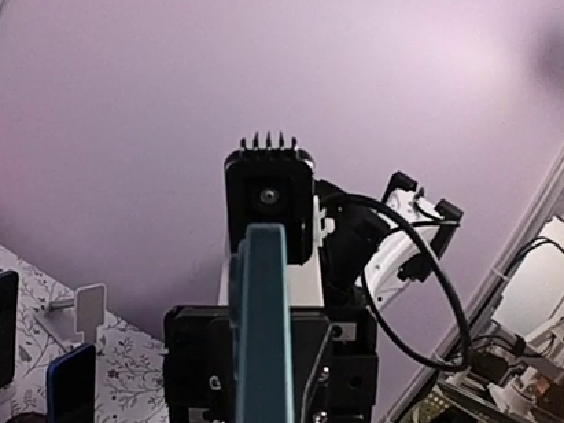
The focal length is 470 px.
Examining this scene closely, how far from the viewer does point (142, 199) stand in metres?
0.768

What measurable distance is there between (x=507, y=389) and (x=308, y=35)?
114.7 cm

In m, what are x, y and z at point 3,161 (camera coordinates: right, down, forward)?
(-0.526, -0.103, 0.778)

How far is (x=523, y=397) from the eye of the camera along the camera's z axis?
1183mm

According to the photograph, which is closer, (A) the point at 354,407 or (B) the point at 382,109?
(A) the point at 354,407

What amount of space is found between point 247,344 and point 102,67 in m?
0.772

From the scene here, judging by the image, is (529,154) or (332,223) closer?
(332,223)

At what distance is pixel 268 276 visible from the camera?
0.284 ft

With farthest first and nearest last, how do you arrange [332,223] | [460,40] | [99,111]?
[99,111] → [460,40] → [332,223]

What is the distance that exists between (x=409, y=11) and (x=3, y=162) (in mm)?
766

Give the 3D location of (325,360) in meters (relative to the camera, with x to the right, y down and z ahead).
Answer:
(0.018, 0.058, 0.178)

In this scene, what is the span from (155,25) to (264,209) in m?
0.641

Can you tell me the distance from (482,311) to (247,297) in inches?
30.34

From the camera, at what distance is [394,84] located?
27.67 inches

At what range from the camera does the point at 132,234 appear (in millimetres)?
781

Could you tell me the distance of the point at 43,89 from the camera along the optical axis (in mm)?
748

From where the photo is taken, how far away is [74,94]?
0.745 m

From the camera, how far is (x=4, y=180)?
78.5 cm

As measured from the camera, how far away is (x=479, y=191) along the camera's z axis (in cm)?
72.0

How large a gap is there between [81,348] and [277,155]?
1.087 feet

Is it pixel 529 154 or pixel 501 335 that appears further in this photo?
pixel 501 335

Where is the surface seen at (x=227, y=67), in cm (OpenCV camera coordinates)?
(-8.6, -22.9, 71.9)

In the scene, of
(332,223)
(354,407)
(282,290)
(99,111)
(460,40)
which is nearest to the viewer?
(282,290)
